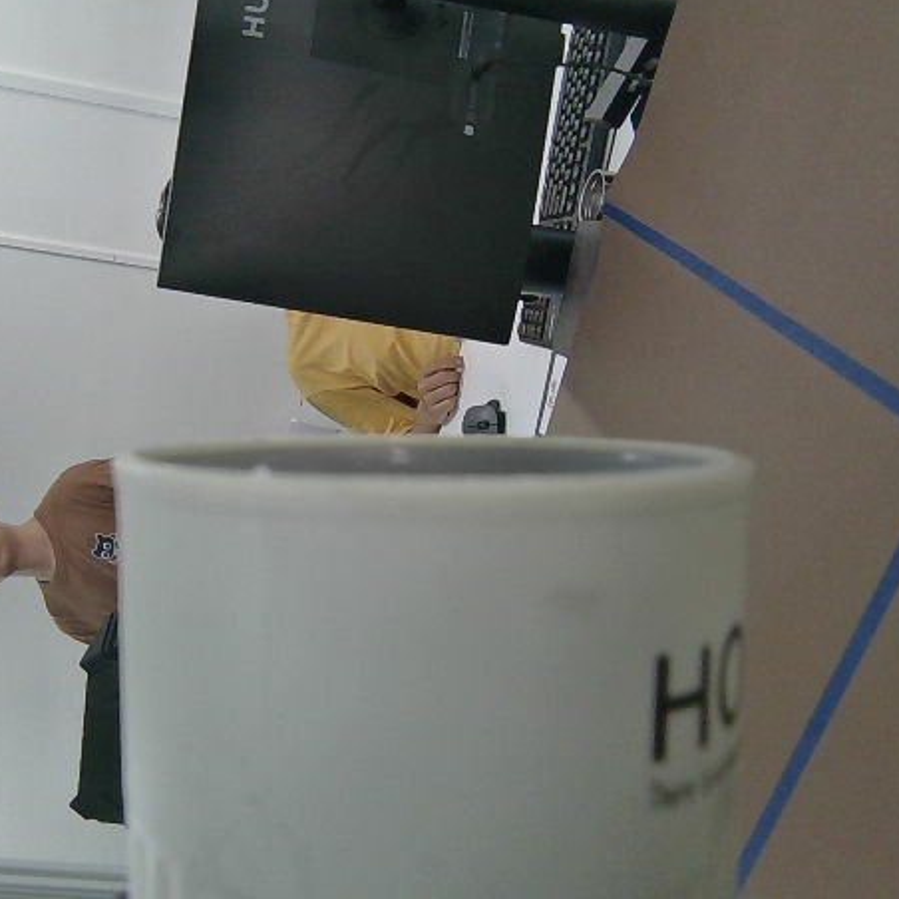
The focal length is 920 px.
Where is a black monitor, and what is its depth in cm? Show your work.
Position in the image: (360, 142)
Opposite edges: (183, 105), (540, 162)
Size in pixels = √((540 - 183)² + (162 - 105)²) = 362 px
Actual size ≈ 31.3 cm
Depth = focal length · actual size / size in pixels = 920 · 31.3 / 362 = 79.5 cm
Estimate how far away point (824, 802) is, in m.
0.406
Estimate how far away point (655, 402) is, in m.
0.611
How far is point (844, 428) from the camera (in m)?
0.426
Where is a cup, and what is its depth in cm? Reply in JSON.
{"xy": [436, 669], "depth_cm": 10.3}
